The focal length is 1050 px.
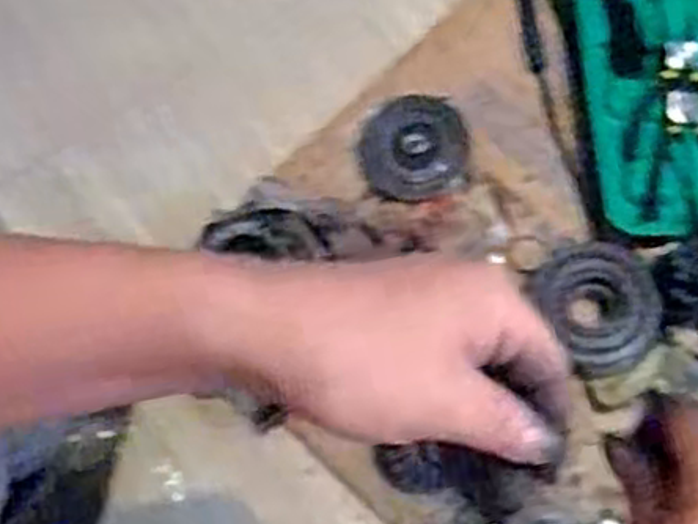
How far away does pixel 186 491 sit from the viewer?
2.914 ft

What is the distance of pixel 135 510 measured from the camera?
88.8cm

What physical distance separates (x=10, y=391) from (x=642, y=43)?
0.763 metres

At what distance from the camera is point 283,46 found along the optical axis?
1125mm

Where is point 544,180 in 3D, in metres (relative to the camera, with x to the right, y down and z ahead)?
(0.179, -0.075, 0.943)

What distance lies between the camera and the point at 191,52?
3.835ft

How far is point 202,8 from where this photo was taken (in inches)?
46.28

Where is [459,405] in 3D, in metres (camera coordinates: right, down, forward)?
(0.038, 0.049, 0.357)

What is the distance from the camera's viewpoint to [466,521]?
847mm

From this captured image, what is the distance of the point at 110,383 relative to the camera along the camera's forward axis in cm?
38.0

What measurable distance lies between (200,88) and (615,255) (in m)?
0.500

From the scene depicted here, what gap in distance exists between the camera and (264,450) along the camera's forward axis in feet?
2.920

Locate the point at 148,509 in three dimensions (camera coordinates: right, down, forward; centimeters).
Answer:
(-15.6, 19.8, 88.9)

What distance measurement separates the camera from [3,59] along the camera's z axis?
4.034ft
